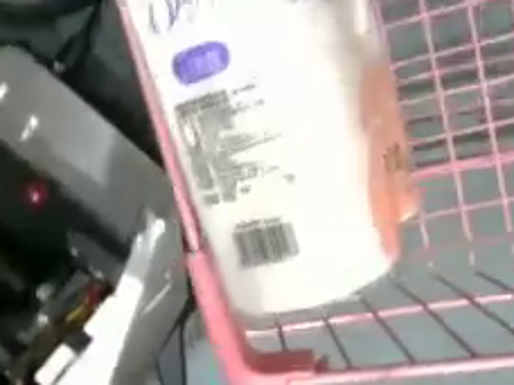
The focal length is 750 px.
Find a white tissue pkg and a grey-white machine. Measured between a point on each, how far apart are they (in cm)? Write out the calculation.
White tissue pkg: pixel (258, 102), depth ≈ 28.4 cm
Grey-white machine: pixel (12, 350), depth ≈ 98.4 cm
Difference across the image ≈ 29.3 cm
Depth difference = 98.4 - 28.4 = 70.0 cm
Distance = sqrt(difference across the image^2 + depth difference^2) = sqrt(29.3^2 + 70.0^2) = 75.9 cm
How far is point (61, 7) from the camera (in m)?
0.862
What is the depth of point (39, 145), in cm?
84.7
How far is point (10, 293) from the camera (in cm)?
93.9
